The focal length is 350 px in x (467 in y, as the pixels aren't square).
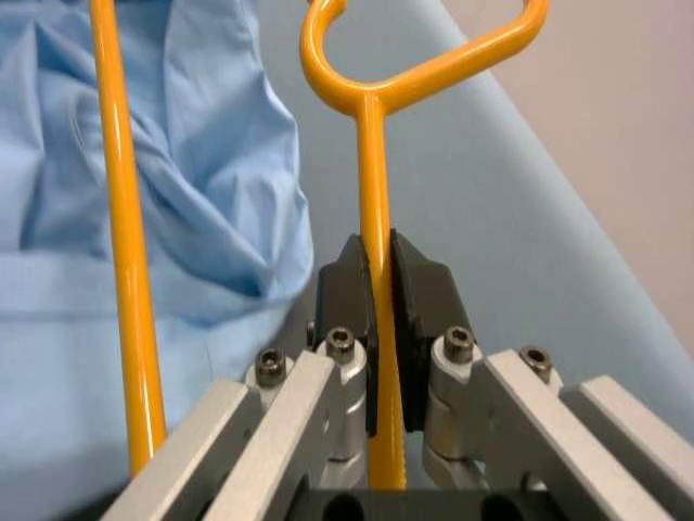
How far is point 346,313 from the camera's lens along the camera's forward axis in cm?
9.8

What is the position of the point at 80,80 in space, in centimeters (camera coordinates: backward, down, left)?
(-27.6, -10.6, 20.6)

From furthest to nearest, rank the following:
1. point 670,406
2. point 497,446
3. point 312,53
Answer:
point 670,406 > point 312,53 > point 497,446

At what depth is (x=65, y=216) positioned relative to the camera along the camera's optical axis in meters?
0.26

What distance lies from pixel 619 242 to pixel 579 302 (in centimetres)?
15.0

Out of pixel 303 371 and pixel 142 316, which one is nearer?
pixel 303 371

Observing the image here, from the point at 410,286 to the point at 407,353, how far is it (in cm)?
1.6

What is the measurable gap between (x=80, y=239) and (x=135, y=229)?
0.17m

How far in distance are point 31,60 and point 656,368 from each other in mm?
672

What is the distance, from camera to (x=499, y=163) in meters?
0.50

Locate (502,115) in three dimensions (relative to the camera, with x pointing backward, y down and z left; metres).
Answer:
(-0.521, -0.160, -0.236)

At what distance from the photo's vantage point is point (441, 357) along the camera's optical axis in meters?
0.09

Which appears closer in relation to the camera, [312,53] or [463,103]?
[312,53]

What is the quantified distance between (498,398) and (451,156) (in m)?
0.49

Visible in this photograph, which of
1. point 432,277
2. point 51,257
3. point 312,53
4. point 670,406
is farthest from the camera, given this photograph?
point 670,406

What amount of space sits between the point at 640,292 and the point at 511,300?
17.2 cm

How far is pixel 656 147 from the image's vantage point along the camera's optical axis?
0.51m

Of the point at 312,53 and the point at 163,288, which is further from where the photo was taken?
the point at 163,288

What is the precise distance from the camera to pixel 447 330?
0.09 metres

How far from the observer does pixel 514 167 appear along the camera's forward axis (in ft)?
1.63

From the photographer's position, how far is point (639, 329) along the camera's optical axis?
1.456 ft

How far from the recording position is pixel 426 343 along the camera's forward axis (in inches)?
3.61

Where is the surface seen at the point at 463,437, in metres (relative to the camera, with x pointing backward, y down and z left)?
(-0.085, 0.032, -0.029)
